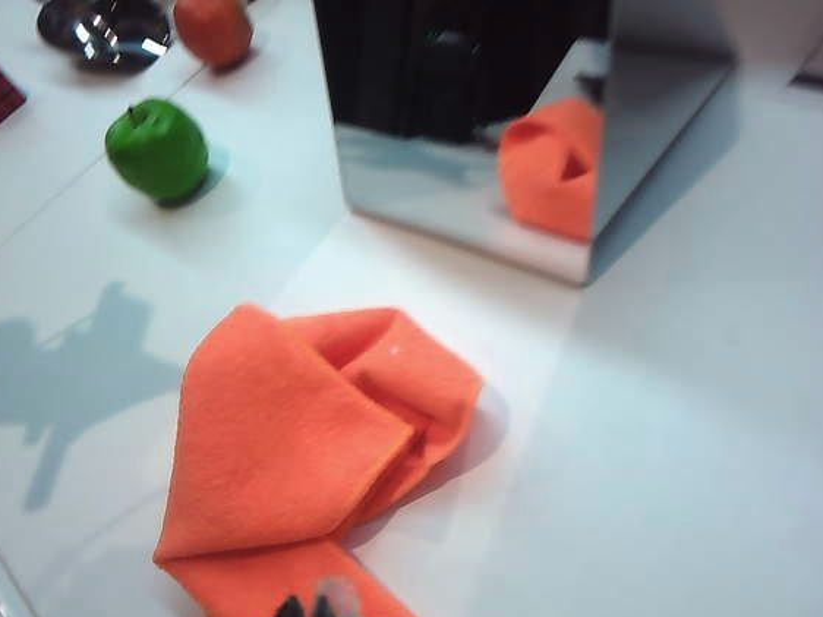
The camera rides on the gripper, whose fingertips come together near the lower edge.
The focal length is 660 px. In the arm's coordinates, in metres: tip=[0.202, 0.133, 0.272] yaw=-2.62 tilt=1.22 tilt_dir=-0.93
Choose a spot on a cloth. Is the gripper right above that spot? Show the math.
Cloth: at (308, 425)
Going straight down, the gripper lands: below the image
Offset right in the image ≈ -0.090 m
Offset up in the image ≈ 0.153 m
Image right, in the arm's axes = (cos(yaw), sin(yaw)) = (cos(-2.62), sin(-2.62)) = (-0.867, -0.498)
Image up, in the arm's axes = (-sin(yaw), cos(yaw)) = (0.498, -0.867)
Move = offset right × image right + offset up × image up = -0.090 × (-0.867, -0.498) + 0.153 × (0.498, -0.867) = (0.154, -0.088) m
Target = tip + move = (0.202, 0.133) + (0.154, -0.088) = (0.356, 0.045) m
Distance to move = √(0.154² + (-0.088)²) = 0.177 m
Lined up (within 0.02 m)? 0.177 ≥ 0.02, so no
